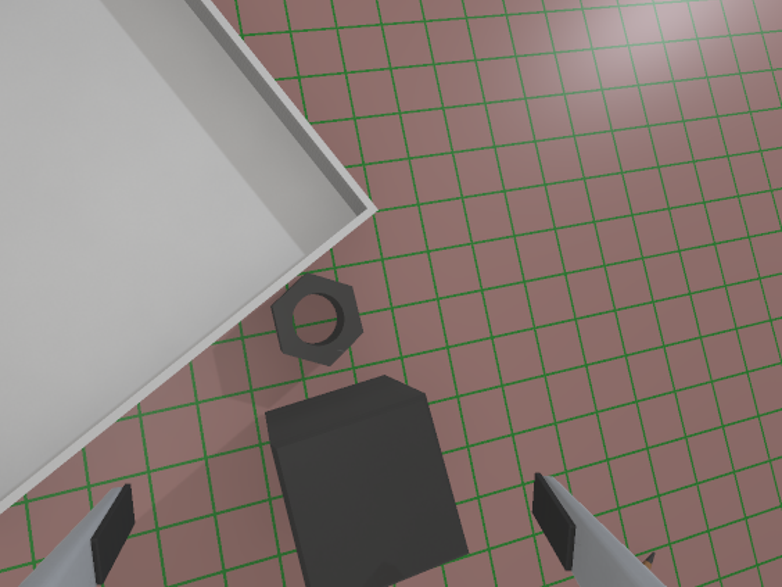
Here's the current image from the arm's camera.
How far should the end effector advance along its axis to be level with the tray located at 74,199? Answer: 6.0 cm
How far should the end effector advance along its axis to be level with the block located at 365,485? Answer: 1.2 cm
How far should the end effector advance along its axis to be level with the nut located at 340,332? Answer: 5.0 cm
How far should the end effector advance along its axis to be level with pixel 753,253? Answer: 9.7 cm
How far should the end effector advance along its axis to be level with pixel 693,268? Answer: 9.1 cm
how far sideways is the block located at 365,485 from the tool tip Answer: 0.8 cm right
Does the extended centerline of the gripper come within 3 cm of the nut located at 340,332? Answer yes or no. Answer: yes
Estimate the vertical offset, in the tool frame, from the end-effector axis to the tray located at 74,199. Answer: 6.0 cm up
